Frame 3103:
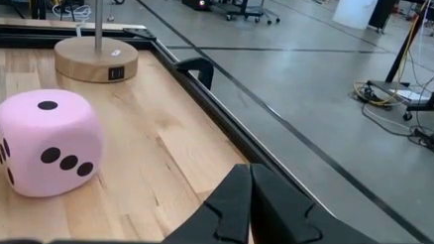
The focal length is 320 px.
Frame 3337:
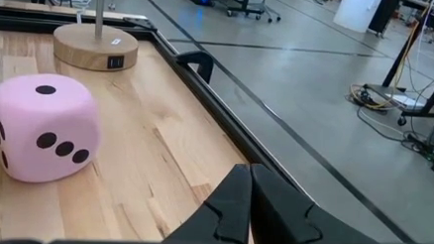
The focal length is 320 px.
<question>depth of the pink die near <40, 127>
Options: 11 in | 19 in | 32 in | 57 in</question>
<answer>11 in</answer>
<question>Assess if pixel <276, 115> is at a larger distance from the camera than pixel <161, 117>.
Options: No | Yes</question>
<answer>Yes</answer>
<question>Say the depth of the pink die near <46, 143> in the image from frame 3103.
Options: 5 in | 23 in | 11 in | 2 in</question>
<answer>11 in</answer>
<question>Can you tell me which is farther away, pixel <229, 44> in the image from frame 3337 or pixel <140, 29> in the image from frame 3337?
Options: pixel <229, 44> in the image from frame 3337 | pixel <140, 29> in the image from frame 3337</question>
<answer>pixel <229, 44> in the image from frame 3337</answer>
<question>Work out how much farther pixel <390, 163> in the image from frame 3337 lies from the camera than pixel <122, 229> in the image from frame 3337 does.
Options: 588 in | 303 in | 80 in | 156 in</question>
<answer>80 in</answer>
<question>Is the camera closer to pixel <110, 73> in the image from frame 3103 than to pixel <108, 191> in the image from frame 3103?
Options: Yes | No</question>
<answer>No</answer>
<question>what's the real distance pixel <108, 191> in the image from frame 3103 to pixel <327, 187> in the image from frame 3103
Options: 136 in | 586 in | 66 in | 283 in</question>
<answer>66 in</answer>
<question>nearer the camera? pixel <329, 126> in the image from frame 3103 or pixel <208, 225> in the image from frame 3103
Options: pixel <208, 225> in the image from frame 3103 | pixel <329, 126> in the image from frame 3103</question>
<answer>pixel <208, 225> in the image from frame 3103</answer>
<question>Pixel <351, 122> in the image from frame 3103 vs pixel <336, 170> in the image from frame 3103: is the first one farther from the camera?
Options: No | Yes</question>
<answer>Yes</answer>
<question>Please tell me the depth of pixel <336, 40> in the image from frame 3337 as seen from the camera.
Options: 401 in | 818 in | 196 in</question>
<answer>196 in</answer>
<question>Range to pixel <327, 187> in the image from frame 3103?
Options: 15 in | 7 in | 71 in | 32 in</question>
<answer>71 in</answer>
